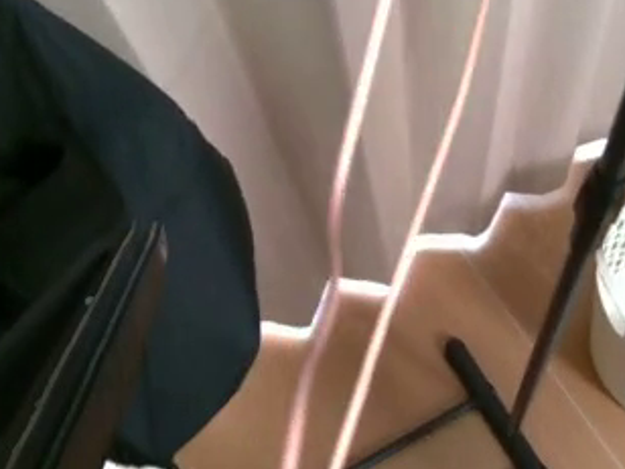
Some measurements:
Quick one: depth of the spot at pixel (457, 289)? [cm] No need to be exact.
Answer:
130 centimetres.
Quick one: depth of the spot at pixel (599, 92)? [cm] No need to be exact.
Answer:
113 centimetres.
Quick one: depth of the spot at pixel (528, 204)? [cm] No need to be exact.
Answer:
137 centimetres.
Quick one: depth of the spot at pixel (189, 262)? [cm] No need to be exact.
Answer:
47 centimetres.
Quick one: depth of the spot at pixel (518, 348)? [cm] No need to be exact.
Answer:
122 centimetres.
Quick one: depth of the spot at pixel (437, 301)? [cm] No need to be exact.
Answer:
130 centimetres.
